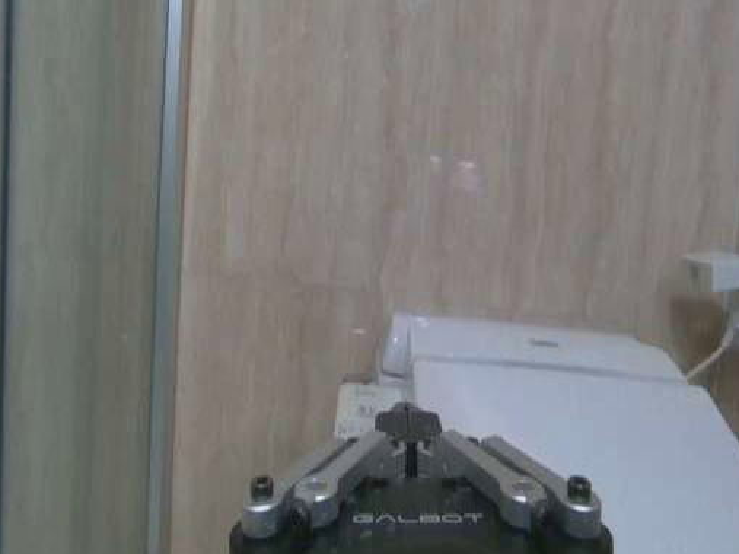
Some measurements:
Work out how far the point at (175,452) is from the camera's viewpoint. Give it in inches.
34.9 inches.
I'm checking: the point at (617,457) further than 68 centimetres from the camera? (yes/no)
no
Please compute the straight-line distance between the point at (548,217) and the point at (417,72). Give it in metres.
0.318 metres or so.
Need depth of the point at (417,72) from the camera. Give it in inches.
Somewhere near 33.3 inches.
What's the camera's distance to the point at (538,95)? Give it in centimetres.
About 85.4 centimetres.
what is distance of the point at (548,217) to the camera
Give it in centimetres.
Close to 87.2 centimetres.
